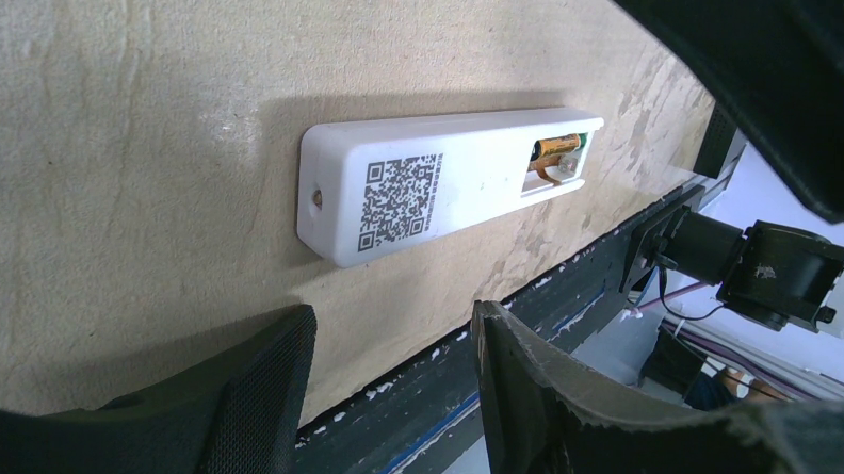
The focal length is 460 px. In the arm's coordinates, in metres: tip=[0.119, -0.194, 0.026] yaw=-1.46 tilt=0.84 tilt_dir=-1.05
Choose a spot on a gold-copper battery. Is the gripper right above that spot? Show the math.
Gold-copper battery: at (557, 146)
Where the gripper would land: (357, 278)
Error right in the picture ≈ 0.091 m
Error up in the picture ≈ 0.031 m
Picture right, in the arm's axes = (cos(yaw), sin(yaw)) = (cos(-1.46), sin(-1.46)) = (0.111, -0.994)
Picture up, in the arm's axes = (-sin(yaw), cos(yaw)) = (0.994, 0.111)
Move = error right × picture right + error up × picture up = 0.091 × (0.111, -0.994) + 0.031 × (0.994, 0.111) = (0.041, -0.087) m
Target = tip + move = (0.119, -0.194) + (0.041, -0.087) = (0.160, -0.281) m
Distance to move = √(0.041² + (-0.087)²) = 0.096 m
Lined up (within 0.02 m)? 0.096 ≥ 0.02, so no
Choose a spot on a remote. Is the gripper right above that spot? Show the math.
Remote: at (444, 180)
Where the gripper would land: (357, 278)
Error right in the picture ≈ 0.017 m
Error up in the picture ≈ 0.039 m
Picture right, in the arm's axes = (cos(yaw), sin(yaw)) = (cos(-1.46), sin(-1.46)) = (0.111, -0.994)
Picture up, in the arm's axes = (-sin(yaw), cos(yaw)) = (0.994, 0.111)
Move = error right × picture right + error up × picture up = 0.017 × (0.111, -0.994) + 0.039 × (0.994, 0.111) = (0.041, -0.013) m
Target = tip + move = (0.119, -0.194) + (0.041, -0.013) = (0.160, -0.207) m
Distance to move = √(0.041² + (-0.013)²) = 0.043 m
Lined up (within 0.02 m)? 0.043 ≥ 0.02, so no
